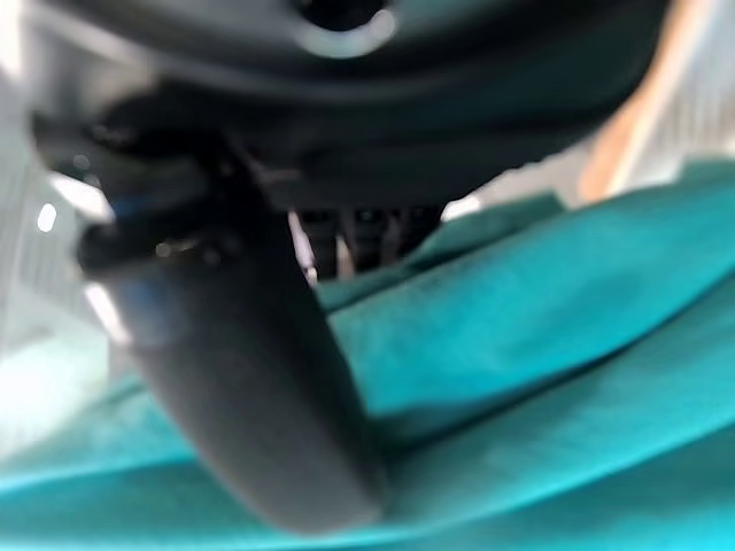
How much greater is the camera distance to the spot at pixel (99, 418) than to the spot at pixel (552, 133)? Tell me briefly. 25 mm behind.
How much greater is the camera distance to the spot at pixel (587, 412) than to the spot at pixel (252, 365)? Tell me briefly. 24 mm behind.
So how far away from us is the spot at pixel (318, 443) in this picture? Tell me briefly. Looks like 62 mm.
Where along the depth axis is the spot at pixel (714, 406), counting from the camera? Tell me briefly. Maybe 72 mm.
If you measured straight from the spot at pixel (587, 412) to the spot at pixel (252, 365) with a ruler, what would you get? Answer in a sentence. I'd say 72 mm.
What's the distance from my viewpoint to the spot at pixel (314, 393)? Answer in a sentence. It's roughly 59 mm from the lens.
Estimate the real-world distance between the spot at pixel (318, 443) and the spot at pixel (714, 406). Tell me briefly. Estimated: 83 mm.
